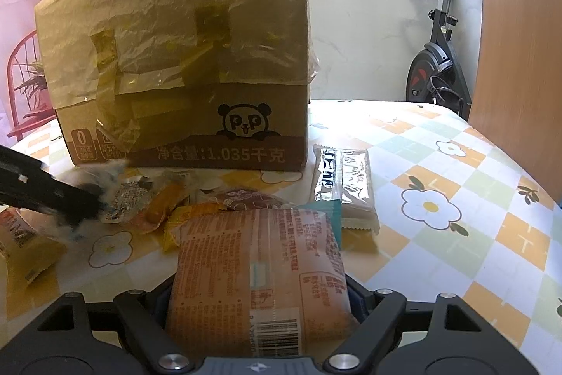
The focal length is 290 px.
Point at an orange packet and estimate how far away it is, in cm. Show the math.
Position in the image: (261, 276)
Edges: (173, 282), (346, 283)
Size in the image = sqrt((346 - 173)**2 + (283 - 282)**2) = 173 px
Physical size ~ 6.6 cm
Distance = focal length * physical size / size in the image = 290 * 6.6 / 173 = 11.1 cm
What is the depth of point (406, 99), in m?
1.352
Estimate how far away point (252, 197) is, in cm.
23.0
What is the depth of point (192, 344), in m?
0.091
